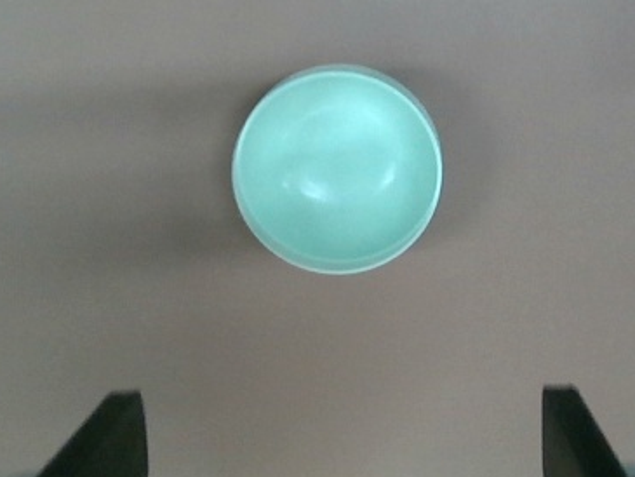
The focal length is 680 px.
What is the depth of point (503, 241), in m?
0.489
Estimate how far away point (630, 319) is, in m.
0.505
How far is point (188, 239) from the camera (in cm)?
48.5
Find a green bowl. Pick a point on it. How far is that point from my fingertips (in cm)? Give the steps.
Where the fingertips would meet: at (344, 401), depth: about 16.4 cm
Green bowl: at (336, 154), depth: about 46.5 cm
Forward = object depth - fingertip depth = 46.5 - 16.4 = 30.1 cm
Right of the fingertips: about -2.5 cm
Down from the fingertips: about -6.1 cm
Distance = sqrt(forward^2 + right^2 + down^2) = sqrt(30.1^2 + (-2.5)^2 + (-6.1)^2) = 30.8 cm
